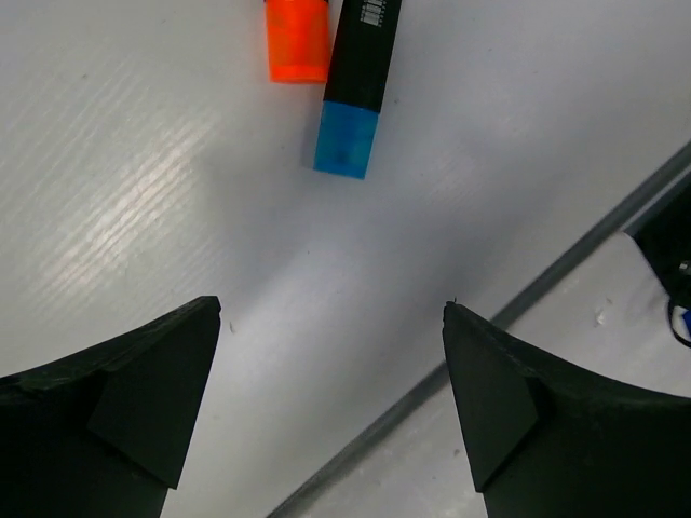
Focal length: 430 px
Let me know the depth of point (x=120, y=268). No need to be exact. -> Roughly 0.21 meters
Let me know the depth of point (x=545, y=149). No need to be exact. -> Roughly 0.23 meters
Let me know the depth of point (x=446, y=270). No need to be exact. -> Roughly 0.24 meters
